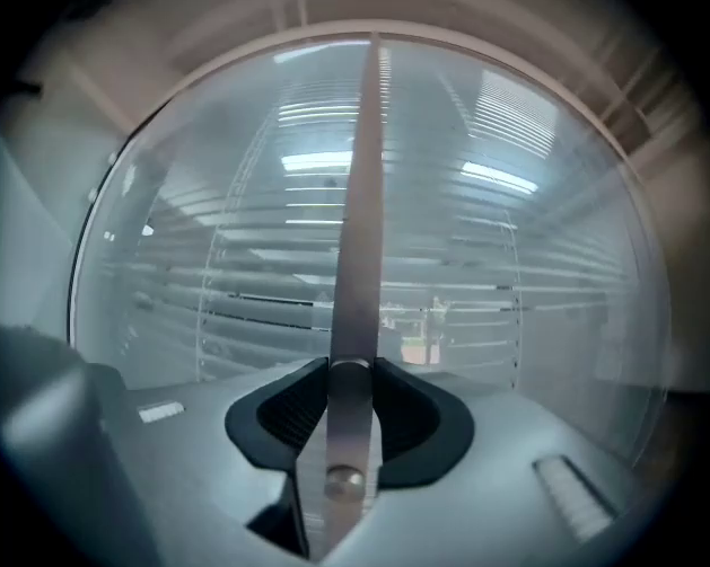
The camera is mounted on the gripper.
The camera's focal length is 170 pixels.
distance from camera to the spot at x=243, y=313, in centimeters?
roughly 15.1 cm
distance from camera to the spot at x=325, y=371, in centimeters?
roughly 9.8 cm
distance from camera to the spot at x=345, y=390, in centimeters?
roughly 10.0 cm
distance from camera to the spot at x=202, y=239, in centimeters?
roughly 16.7 cm
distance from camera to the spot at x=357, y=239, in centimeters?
roughly 11.2 cm
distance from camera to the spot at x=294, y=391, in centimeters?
roughly 7.0 cm
